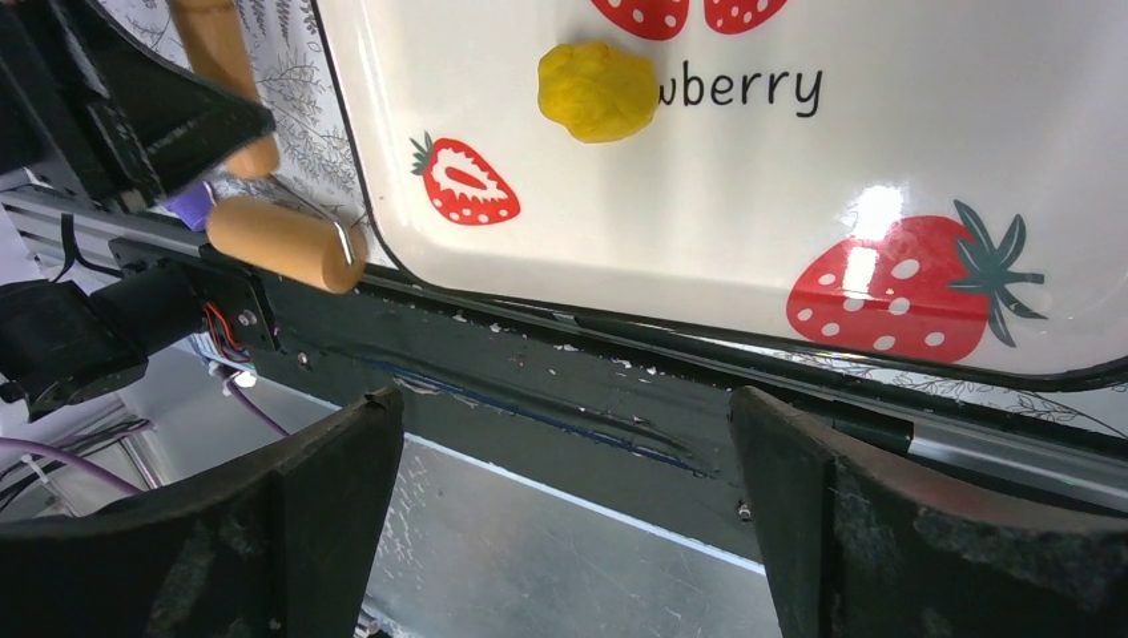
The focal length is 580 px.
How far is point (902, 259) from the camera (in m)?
0.22
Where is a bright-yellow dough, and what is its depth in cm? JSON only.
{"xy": [597, 96], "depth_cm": 21.7}
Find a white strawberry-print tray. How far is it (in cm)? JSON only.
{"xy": [855, 202], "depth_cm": 21.8}
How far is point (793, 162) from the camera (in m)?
0.22
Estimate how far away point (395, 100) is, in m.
0.30
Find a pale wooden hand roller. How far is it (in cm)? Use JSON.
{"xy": [268, 235], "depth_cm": 33.6}
